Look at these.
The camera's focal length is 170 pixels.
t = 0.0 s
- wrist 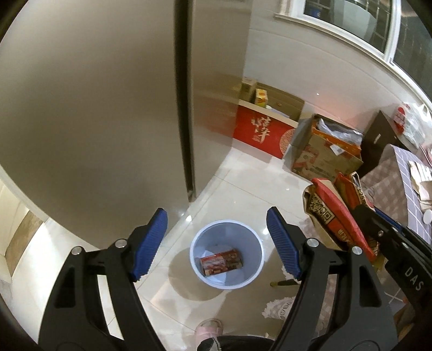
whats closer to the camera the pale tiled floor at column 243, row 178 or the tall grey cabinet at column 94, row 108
the tall grey cabinet
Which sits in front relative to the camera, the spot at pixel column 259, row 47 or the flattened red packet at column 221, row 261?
the flattened red packet at column 221, row 261
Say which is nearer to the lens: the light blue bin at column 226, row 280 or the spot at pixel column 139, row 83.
the spot at pixel column 139, row 83
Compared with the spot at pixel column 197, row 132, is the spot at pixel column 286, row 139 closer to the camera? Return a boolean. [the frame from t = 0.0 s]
false
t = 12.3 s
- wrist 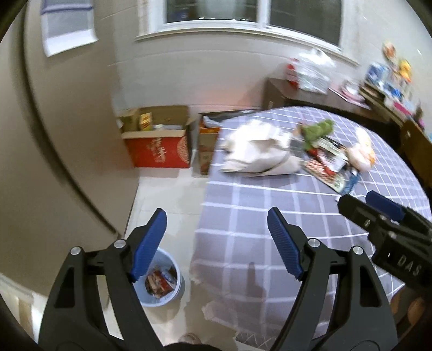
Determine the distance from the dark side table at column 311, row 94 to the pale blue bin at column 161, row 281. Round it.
122 cm
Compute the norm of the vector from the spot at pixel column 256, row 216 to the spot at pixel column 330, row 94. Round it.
112 cm
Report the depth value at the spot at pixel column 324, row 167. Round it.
21 cm
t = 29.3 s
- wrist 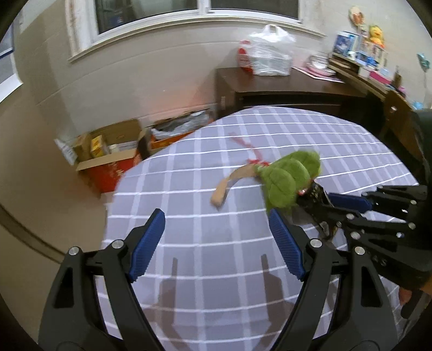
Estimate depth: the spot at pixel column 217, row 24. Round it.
61 cm
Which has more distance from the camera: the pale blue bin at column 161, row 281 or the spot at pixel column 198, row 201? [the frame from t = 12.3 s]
the spot at pixel column 198, row 201
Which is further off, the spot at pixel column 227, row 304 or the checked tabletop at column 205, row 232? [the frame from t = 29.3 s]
the checked tabletop at column 205, row 232
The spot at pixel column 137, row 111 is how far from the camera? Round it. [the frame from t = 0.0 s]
30 cm
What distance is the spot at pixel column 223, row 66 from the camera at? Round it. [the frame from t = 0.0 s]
51 cm
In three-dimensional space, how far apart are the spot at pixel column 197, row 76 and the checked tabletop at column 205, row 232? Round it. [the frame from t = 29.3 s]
91 cm
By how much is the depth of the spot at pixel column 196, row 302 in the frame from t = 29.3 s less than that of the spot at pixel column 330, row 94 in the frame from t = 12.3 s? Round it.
70 cm
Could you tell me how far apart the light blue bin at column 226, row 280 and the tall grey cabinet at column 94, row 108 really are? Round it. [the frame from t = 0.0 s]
76 cm
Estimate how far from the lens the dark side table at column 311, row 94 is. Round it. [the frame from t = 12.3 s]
73 cm
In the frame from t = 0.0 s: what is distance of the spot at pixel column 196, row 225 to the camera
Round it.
82 cm
